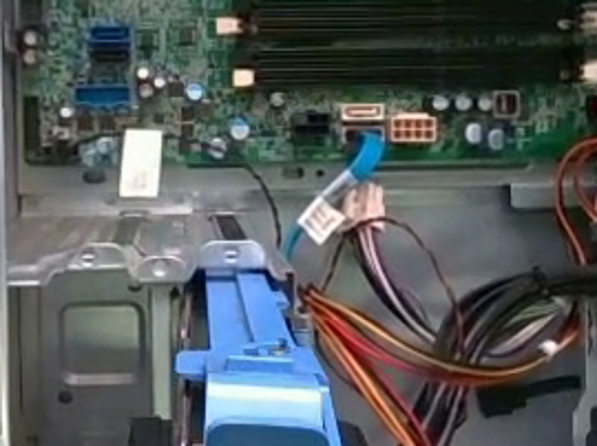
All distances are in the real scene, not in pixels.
The vector from pixel x=425, y=358 to pixel x=129, y=126 has a length of 144 mm.
The depth of pixel x=129, y=126 is 350 mm.
A string stretched from pixel x=447, y=107 to pixel x=575, y=87 would measure 56 mm.
The depth of pixel x=575, y=87 is 376 mm.
